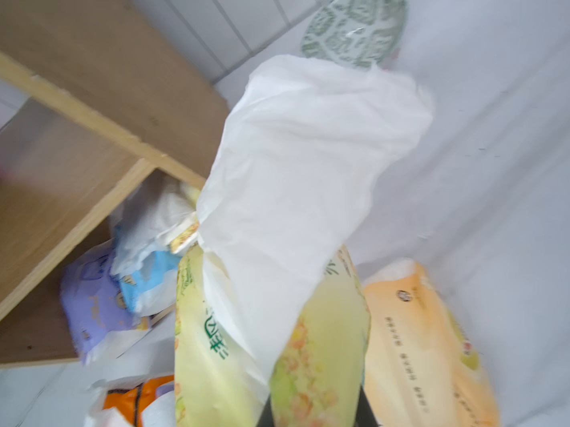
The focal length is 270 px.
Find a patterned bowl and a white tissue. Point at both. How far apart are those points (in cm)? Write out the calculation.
Patterned bowl: at (352, 35), depth ≈ 34.5 cm
White tissue: at (323, 122), depth ≈ 10.2 cm
Difference in the image plane ≈ 20.7 cm
Depth difference = 34.5 - 10.2 = 24.3 cm
Distance = √(difference in the image plane² + depth difference²) = √(20.7² + 24.3²) = 31.9 cm
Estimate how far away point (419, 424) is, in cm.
20.1
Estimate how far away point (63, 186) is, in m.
0.263
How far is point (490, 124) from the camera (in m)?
0.310
